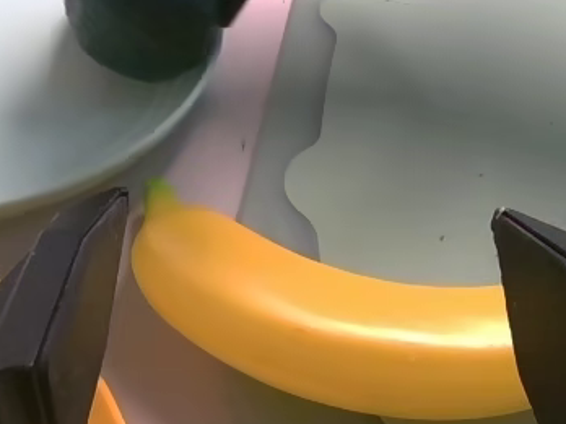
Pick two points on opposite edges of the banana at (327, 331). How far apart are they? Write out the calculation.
Actual span ≈ 3.3 cm
Endpoints: (307, 397), (346, 271)
Apparent span = √((346 − 307)² + (397 − 271)²) = 132 px
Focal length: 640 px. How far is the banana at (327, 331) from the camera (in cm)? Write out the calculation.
Distance from the camera = focal length × actual span ÷ apparent span = 640 × 3.3 ÷ 132 = 16.0 cm
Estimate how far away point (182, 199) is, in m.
0.22
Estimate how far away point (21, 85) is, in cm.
25.9
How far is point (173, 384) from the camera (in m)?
0.18
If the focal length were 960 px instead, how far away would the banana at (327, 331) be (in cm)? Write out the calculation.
Distance from the camera = focal length × actual span ÷ apparent span = 960 × 3.3 ÷ 132 = 24.0 cm
